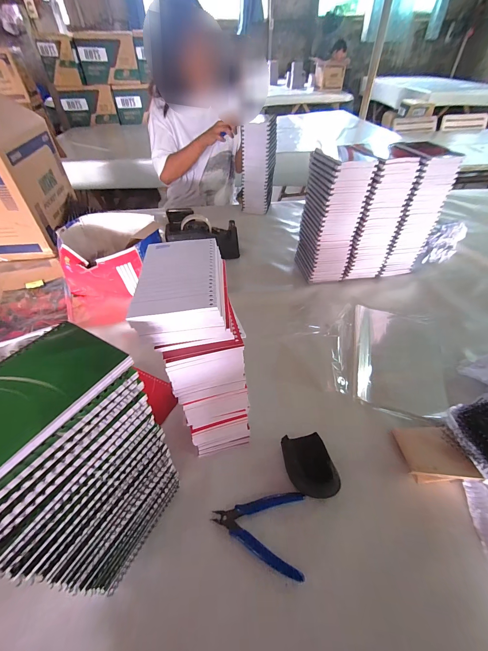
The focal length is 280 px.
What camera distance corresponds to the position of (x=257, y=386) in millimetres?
510

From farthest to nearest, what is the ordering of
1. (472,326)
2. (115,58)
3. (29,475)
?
1. (115,58)
2. (472,326)
3. (29,475)

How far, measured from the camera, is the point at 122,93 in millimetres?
1949

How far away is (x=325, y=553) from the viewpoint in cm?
33.7

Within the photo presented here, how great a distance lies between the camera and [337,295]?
0.69m

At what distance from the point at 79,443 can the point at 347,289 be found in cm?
66.3

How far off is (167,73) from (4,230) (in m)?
0.68

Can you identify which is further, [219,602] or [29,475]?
[219,602]

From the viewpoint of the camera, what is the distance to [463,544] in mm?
341

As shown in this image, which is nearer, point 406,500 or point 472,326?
point 406,500

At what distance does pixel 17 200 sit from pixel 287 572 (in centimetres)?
91.4

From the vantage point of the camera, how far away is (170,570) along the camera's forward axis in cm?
32.6

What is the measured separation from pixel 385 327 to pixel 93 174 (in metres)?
1.74

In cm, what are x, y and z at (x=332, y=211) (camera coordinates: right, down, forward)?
(19.1, -24.4, 60.2)

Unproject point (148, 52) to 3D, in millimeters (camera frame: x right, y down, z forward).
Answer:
(-301, -857, 881)

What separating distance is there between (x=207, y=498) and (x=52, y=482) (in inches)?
9.70

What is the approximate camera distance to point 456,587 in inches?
12.46

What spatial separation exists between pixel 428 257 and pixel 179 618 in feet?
2.86

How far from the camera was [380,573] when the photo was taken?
32.4 centimetres

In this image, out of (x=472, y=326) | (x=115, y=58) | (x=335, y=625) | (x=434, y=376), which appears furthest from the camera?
(x=115, y=58)

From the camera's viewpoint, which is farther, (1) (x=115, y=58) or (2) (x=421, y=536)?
(1) (x=115, y=58)

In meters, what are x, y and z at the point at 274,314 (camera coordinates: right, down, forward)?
(0.073, -0.027, 0.666)

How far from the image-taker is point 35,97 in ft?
5.71
